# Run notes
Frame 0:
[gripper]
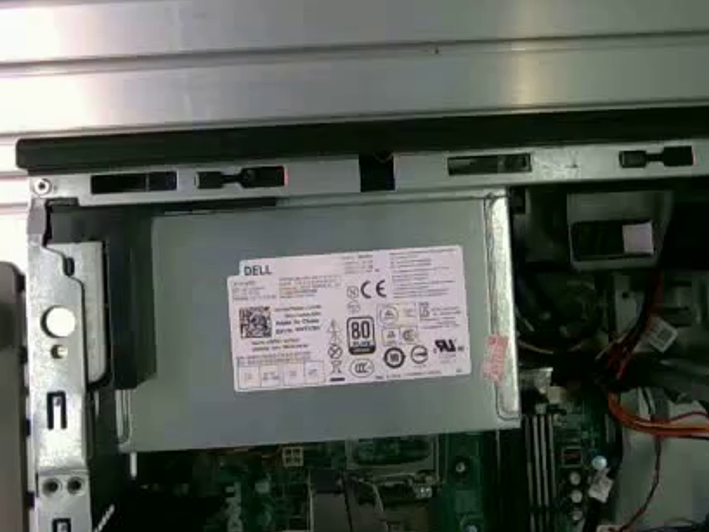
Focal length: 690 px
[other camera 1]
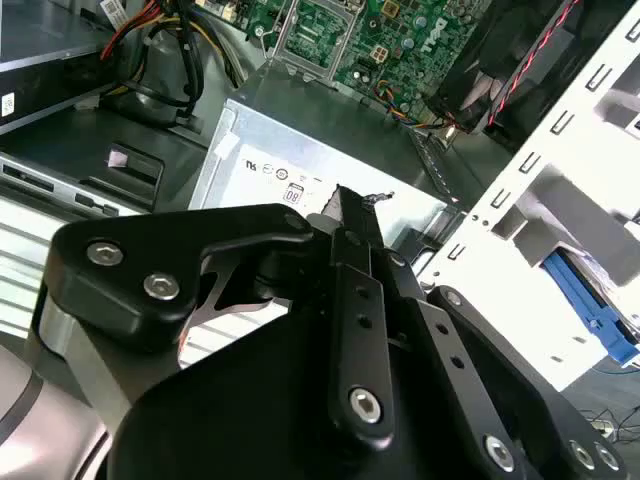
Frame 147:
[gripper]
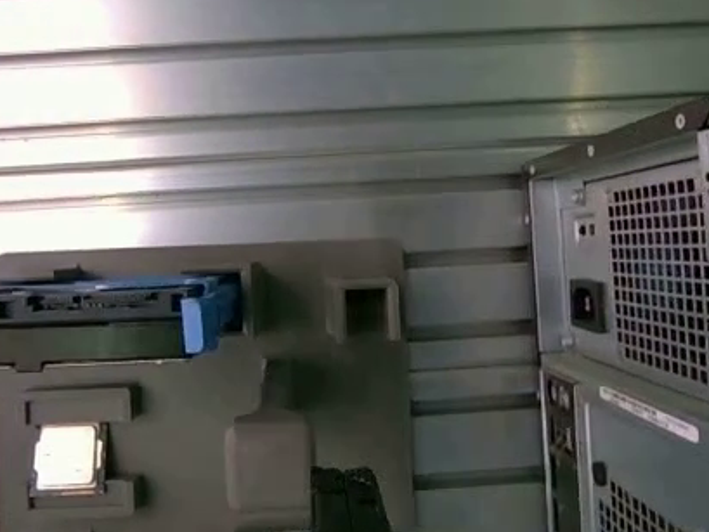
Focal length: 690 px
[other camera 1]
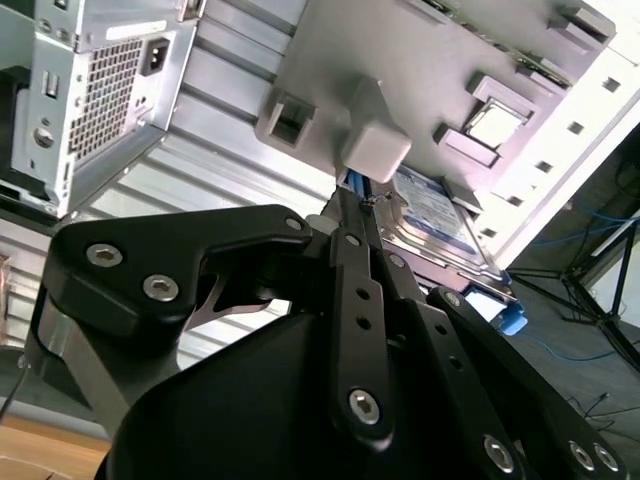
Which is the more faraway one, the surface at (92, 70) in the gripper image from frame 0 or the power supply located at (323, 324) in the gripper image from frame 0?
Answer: surface at (92, 70) in the gripper image from frame 0
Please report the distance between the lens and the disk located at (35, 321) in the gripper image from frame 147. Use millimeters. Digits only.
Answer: 206
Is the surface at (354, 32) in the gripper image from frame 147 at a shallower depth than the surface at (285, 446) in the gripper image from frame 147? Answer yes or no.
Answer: no
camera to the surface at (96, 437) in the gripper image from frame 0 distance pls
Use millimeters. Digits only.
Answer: 207
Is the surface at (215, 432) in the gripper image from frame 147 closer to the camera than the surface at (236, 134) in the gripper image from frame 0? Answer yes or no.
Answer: no
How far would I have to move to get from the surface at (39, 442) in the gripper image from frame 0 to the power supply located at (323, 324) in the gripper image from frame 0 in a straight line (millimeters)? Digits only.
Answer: 93
